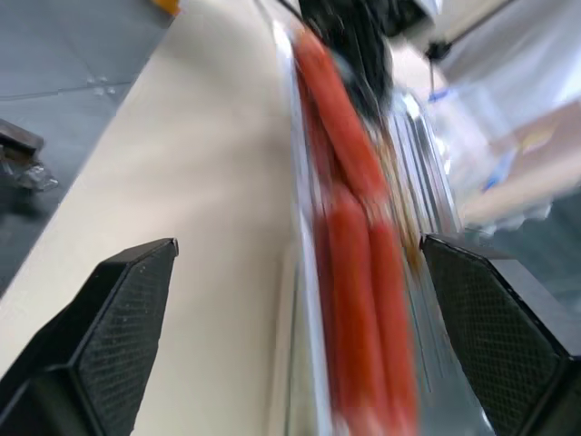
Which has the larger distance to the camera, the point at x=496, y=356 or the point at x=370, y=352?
The point at x=370, y=352

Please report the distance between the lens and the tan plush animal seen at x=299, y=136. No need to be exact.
Not in frame

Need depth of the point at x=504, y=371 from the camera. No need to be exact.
Approx. 0.07 m

